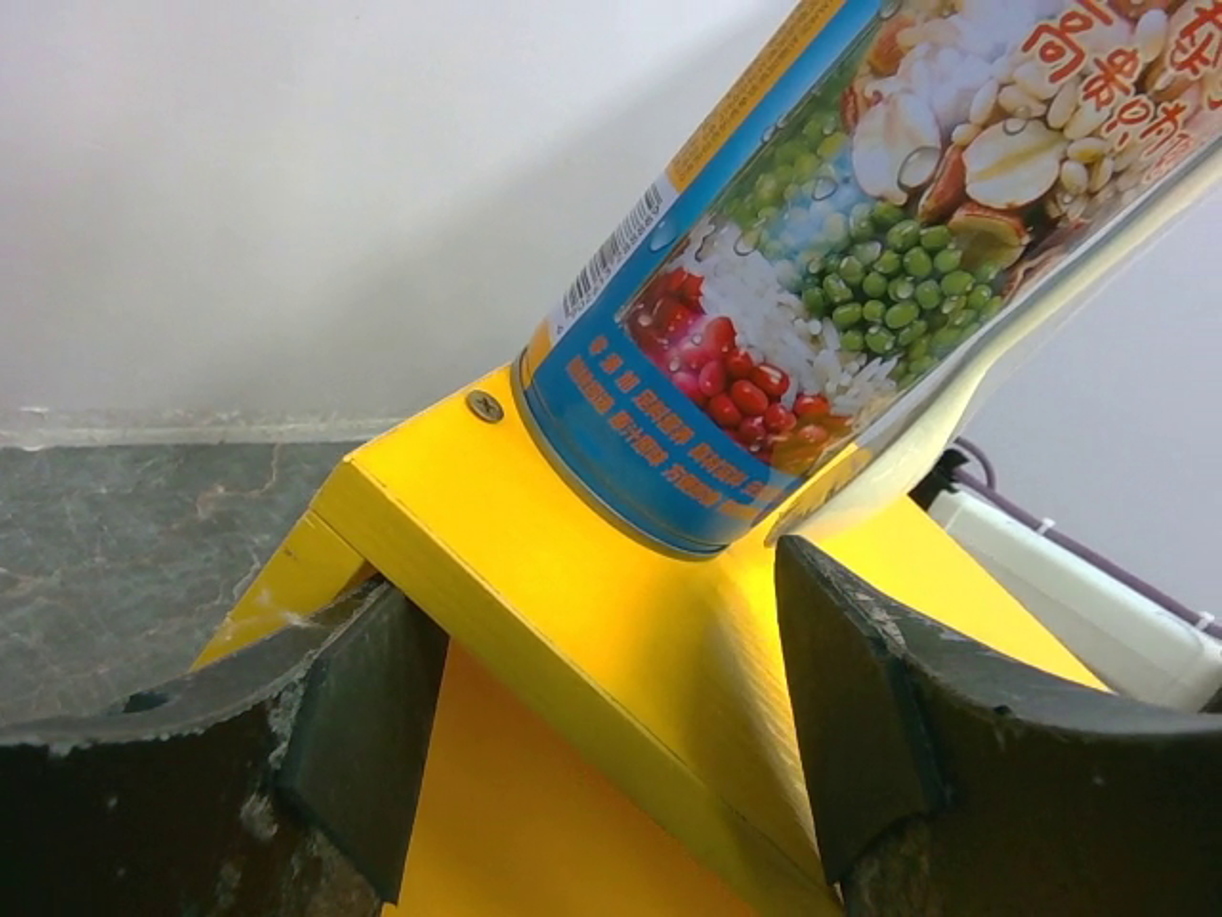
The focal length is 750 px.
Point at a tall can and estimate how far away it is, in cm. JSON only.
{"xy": [909, 161], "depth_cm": 10.4}
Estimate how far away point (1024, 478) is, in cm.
69.9
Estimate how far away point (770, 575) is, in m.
0.175
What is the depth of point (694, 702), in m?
0.119
